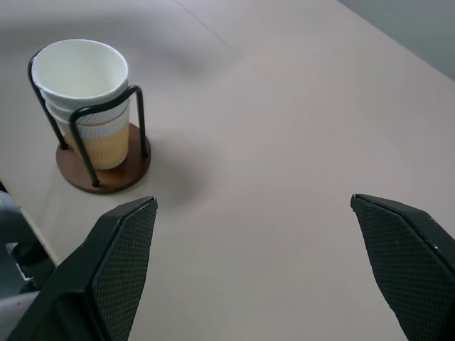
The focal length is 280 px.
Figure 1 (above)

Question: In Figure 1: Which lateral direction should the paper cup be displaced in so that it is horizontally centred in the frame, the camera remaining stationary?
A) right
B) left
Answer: A

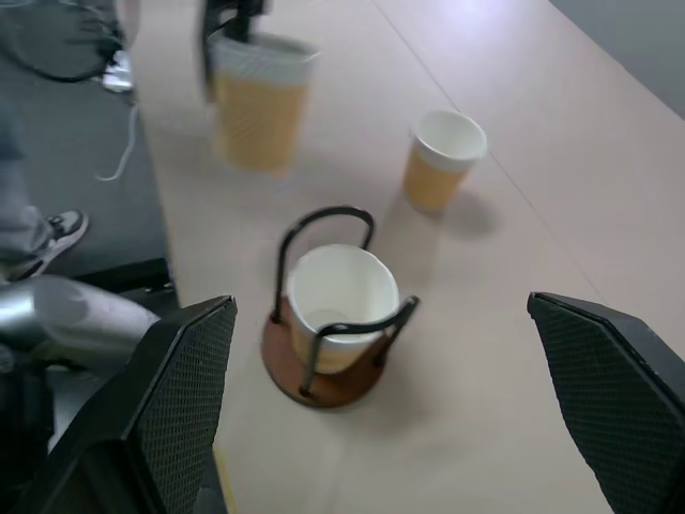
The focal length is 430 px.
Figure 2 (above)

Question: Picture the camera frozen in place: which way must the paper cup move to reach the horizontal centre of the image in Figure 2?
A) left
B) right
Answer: A

